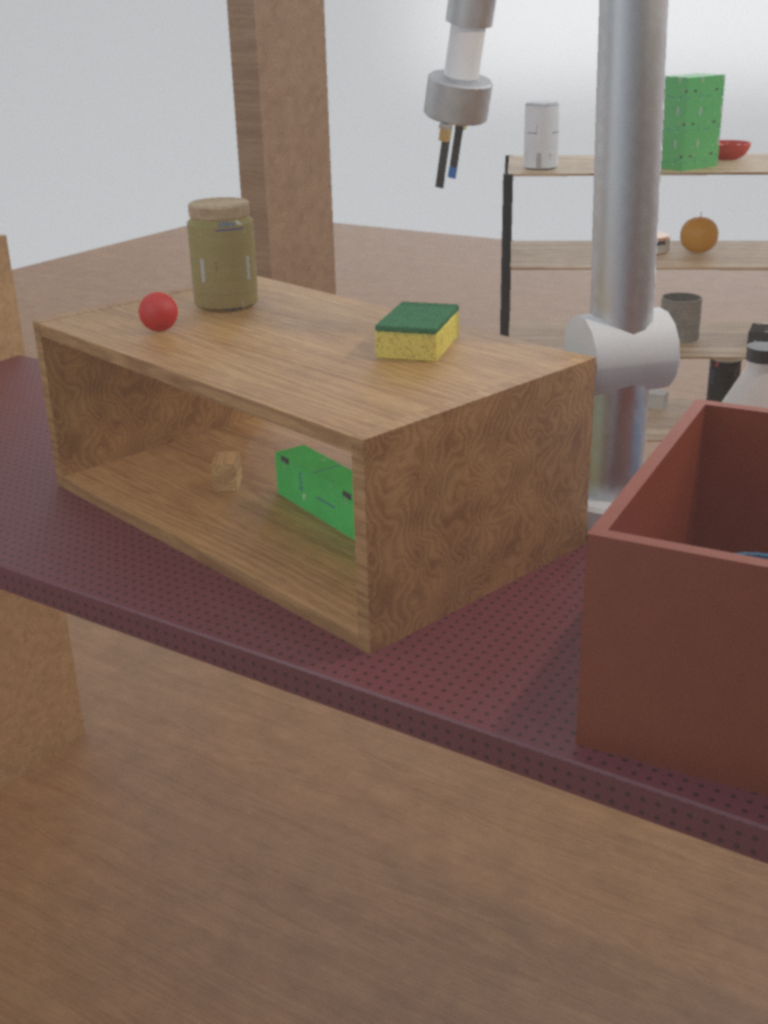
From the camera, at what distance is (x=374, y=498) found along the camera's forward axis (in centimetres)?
90.2

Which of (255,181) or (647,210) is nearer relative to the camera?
(647,210)

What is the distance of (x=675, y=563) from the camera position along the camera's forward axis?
2.437ft

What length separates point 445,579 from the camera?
39.17 inches

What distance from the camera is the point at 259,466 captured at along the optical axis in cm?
130.1

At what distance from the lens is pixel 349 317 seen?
1205mm

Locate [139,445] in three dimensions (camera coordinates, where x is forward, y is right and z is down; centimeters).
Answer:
(134.6, -28.7, -7.8)

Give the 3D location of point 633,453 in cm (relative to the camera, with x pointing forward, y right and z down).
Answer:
(112.0, 24.3, -5.7)

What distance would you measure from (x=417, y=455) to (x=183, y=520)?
0.344 m

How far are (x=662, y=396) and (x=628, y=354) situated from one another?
1500 millimetres

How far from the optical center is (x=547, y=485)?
3.478ft

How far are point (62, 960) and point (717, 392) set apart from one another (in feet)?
5.589

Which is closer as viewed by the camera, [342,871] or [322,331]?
[322,331]

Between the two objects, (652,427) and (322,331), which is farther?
(652,427)

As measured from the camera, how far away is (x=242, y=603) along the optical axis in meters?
1.039

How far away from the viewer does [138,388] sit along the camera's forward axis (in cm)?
132.2

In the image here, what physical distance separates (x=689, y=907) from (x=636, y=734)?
97.9 centimetres

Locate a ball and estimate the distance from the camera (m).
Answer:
(158, 311), 1.146 m
